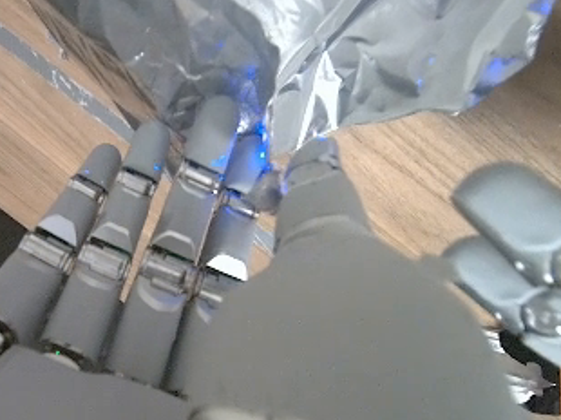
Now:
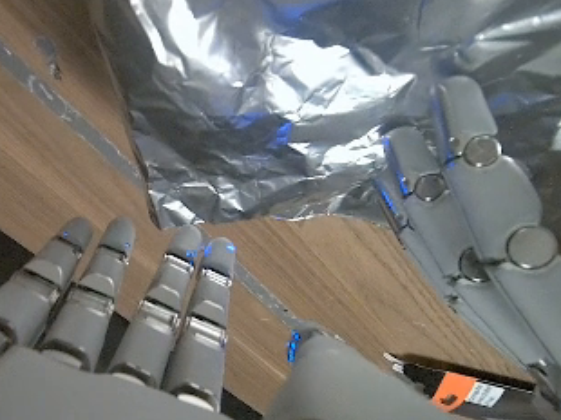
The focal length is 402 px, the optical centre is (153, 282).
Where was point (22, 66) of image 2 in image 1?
[46, 63]
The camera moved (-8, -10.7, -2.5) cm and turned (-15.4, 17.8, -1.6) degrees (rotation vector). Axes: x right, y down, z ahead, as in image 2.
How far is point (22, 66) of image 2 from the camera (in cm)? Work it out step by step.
Match in image 1: (46, 63)
Lens distortion: small, but non-square pixels can throw off triangulation
Estimated depth ≈ 23.9 cm
